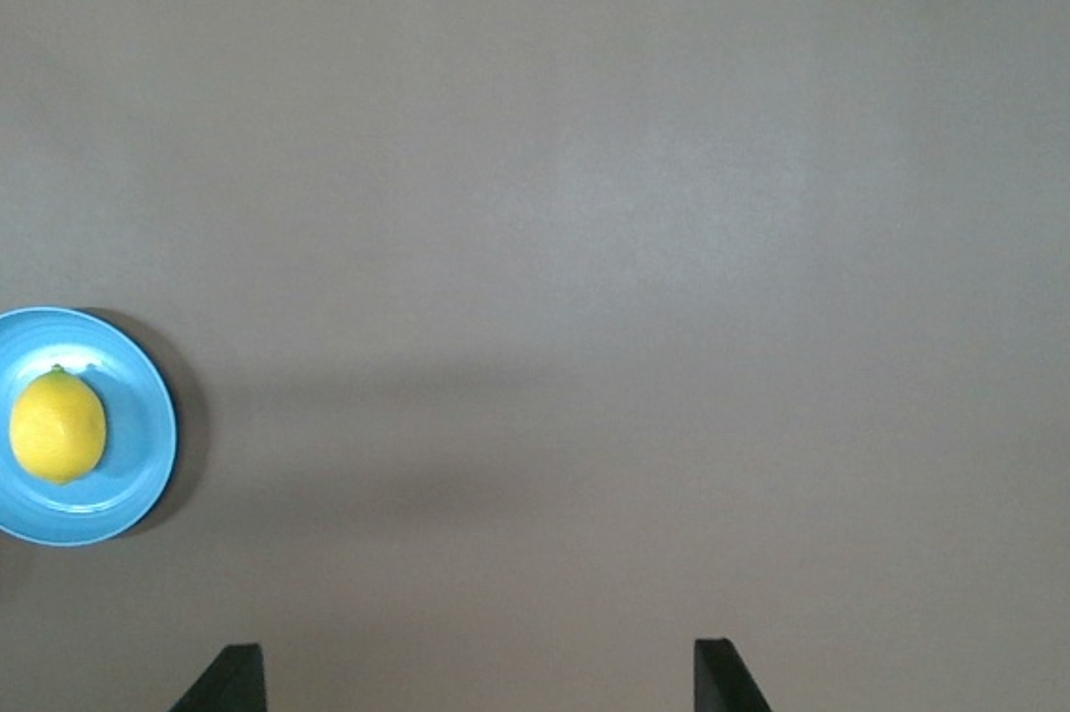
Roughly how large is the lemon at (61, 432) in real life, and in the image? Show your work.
Physical size ≈ 7.8 cm
Opposite edges: (21, 392), (94, 465)
Size in the image = √((94 - 21)² + (465 - 392)²) = 103 px
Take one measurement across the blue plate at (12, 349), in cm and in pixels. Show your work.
Physical size ≈ 20.2 cm
Opposite edges: (54, 307), (54, 545)
Size in the image = 545 - 307 = 238 px
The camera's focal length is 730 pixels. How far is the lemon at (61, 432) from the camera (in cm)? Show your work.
Depth = focal length × physical size / size in the image = 730 × 7.8 / 103 = 55.3 cm
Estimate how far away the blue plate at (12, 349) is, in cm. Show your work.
Depth = focal length × physical size / size in the image = 730 × 20.2 / 238 = 62.0 cm
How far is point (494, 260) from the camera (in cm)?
59.1
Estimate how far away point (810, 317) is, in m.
0.59
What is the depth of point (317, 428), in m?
0.61
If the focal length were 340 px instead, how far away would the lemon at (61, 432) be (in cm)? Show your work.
Depth = focal length × physical size / size in the image = 340 × 7.8 / 103 = 25.7 cm
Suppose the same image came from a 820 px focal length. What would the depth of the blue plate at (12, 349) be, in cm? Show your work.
Depth = focal length × physical size / size in the image = 820 × 20.2 / 238 = 69.6 cm
